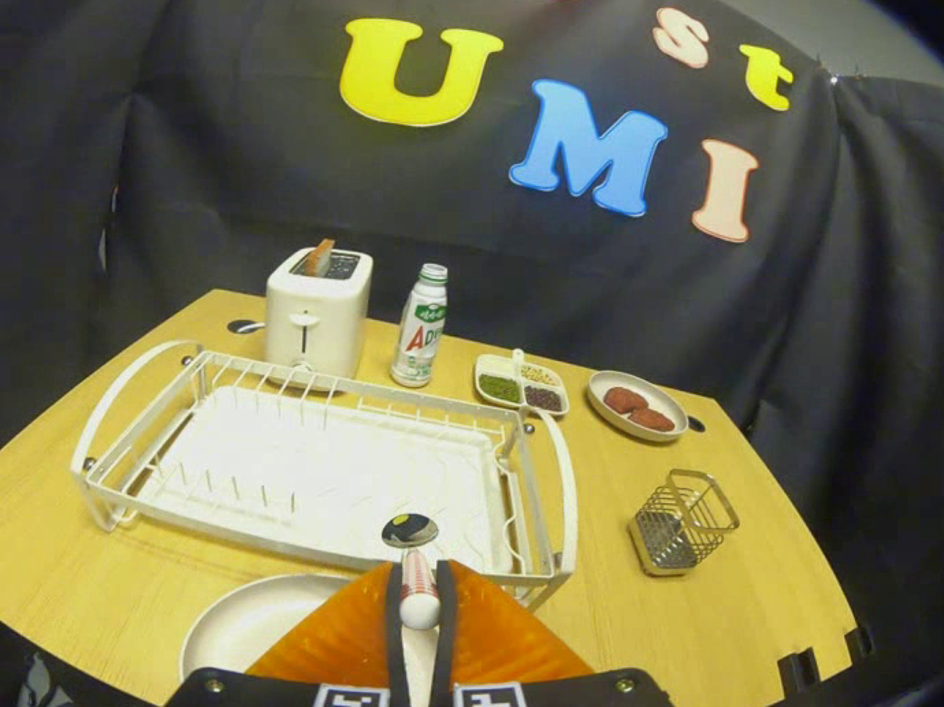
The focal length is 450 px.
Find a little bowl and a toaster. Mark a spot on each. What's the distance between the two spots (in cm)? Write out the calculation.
Little bowl: at (636, 406), depth: about 69.7 cm
Toaster: at (318, 311), depth: about 51.2 cm
Difference in the image plane: about 50.0 cm
Depth difference = 69.7 - 51.2 = 18.5 cm
Total distance = sqrt(difference in the image plane^2 + depth difference^2) = sqrt(50.0^2 + 18.5^2) = 53.3 cm
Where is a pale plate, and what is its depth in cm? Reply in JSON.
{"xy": [252, 622], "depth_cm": 26.2}
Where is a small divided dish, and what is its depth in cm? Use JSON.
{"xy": [521, 384], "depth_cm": 70.3}
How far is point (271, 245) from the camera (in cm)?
86.0
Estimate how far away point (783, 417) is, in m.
0.929
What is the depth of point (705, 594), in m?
0.362
